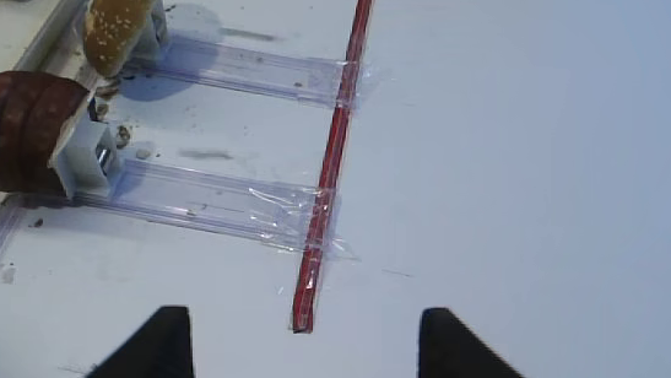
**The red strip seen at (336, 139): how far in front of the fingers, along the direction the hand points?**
Roughly 26 centimetres.

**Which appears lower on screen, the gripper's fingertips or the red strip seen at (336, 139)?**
The gripper's fingertips.

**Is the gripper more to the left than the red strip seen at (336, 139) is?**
Yes

